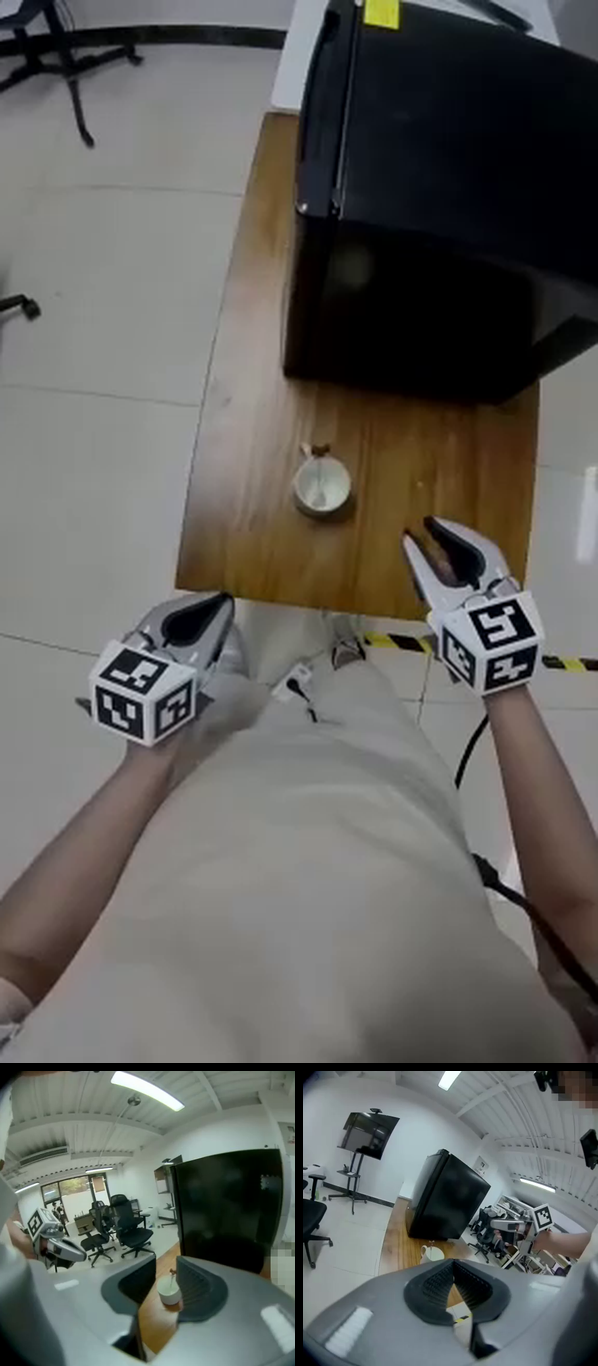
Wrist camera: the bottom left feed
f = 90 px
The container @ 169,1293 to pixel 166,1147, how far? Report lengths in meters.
Close to 2.97 m.
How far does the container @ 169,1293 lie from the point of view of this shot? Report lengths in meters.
0.24 m.
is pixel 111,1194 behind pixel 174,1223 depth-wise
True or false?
true
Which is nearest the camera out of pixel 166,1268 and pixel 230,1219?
Pixel 230,1219 is nearer.
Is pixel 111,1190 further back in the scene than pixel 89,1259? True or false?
true
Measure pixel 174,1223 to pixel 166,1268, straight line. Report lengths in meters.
I'd say 2.11 m.
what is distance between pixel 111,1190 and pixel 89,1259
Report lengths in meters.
roughly 4.05 m
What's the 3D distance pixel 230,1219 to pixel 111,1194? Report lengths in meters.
Roughly 5.49 m.
